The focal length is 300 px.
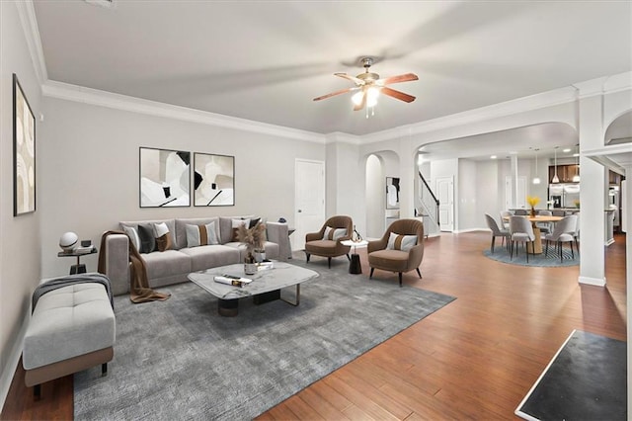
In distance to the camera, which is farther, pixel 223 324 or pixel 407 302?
pixel 407 302

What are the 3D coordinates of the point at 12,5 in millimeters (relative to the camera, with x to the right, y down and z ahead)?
(-2232, -1506, 2178)

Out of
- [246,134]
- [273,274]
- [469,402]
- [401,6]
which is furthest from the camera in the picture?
[246,134]

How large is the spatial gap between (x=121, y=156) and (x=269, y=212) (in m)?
2.91

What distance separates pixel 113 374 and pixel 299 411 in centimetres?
140

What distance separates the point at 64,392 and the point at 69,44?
3.33 m

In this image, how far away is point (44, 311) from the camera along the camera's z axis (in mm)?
2029

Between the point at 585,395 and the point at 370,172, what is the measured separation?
739cm

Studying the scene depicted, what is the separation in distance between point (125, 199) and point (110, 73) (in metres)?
1.87

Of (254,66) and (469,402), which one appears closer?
(469,402)

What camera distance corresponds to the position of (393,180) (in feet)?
30.4

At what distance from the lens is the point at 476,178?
11445 millimetres

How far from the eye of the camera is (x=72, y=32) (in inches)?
115

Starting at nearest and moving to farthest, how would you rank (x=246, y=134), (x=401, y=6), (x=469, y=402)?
1. (x=469, y=402)
2. (x=401, y=6)
3. (x=246, y=134)

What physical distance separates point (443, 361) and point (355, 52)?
3140 mm

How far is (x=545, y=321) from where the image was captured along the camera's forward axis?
9.81 ft

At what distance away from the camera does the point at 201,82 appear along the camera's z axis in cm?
414

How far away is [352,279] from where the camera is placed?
15.0 ft

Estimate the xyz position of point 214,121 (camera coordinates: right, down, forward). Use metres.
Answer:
(-1.95, -1.72, 5.70)

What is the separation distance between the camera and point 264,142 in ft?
21.2

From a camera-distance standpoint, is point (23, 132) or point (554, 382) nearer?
point (554, 382)

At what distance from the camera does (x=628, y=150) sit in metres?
1.09

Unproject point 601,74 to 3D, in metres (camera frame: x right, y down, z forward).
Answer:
(3.73, -1.77, 3.86)
